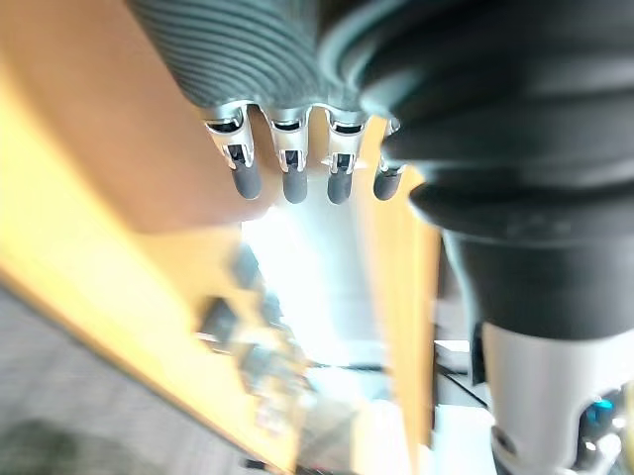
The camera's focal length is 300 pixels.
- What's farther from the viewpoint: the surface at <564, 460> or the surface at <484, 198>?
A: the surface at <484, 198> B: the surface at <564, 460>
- B: the surface at <564, 460>
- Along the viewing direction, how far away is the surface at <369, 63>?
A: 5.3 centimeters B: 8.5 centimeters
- A: 5.3 centimeters
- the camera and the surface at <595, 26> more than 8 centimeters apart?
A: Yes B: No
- B: No
